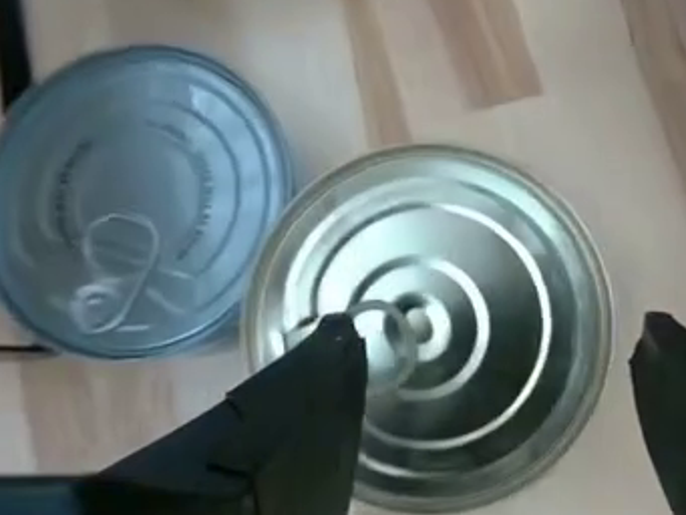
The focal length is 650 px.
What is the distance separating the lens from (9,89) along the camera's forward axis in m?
0.225

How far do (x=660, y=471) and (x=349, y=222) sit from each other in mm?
89

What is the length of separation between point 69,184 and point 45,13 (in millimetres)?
83

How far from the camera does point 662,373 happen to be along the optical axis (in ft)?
0.284

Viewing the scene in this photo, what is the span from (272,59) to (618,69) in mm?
102

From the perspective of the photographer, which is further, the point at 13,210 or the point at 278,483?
the point at 13,210

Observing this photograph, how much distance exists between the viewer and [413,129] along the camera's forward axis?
7.28 inches

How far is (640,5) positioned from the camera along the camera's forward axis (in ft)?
0.584

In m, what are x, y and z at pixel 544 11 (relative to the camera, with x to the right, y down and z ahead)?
(0.059, -0.073, 0.183)

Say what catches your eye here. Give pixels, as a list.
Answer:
- shiny silver tin (431, 320)

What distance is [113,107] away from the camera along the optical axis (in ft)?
0.557

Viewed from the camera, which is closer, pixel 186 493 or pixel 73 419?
pixel 186 493

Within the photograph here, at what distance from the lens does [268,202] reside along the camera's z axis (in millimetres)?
162

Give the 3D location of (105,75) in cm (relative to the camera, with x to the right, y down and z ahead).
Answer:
(-5.8, -4.5, 17.0)

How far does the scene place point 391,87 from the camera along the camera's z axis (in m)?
0.188

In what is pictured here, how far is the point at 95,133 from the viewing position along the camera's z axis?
0.170 m

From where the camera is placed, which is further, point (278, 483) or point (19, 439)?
point (19, 439)

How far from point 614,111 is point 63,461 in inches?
7.46
